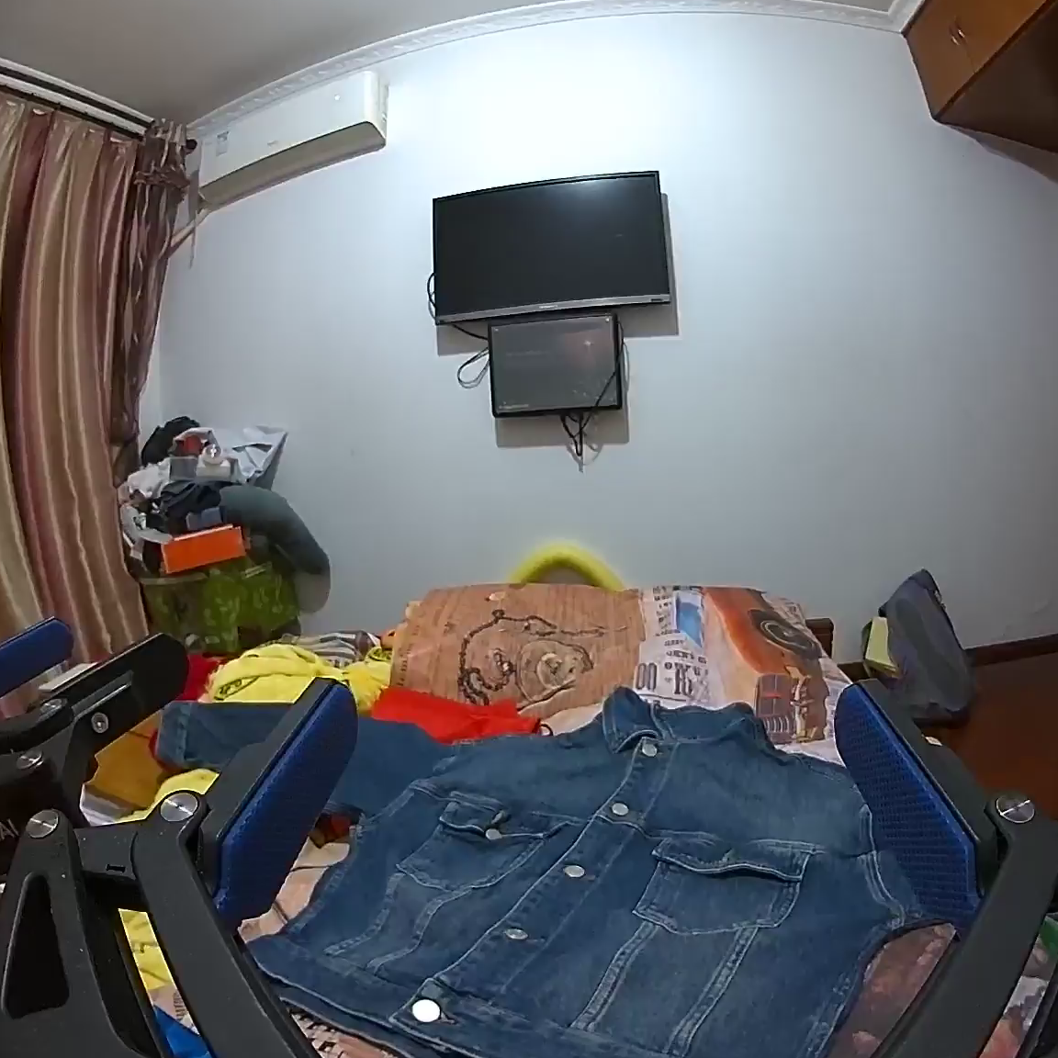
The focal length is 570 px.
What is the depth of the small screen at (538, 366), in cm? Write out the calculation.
Actual size ≈ 39.0 cm
Edge pixels: (489, 370), (619, 360)
Size in pixels = sqrt((619 - 489)^2 + (370 - 360)^2) = 130 px
Depth = focal length * actual size / size in pixels = 570 * 39.0 / 130 = 171.0 cm
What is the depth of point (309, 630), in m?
1.96
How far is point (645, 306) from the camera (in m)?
1.65
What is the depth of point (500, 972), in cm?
27.1
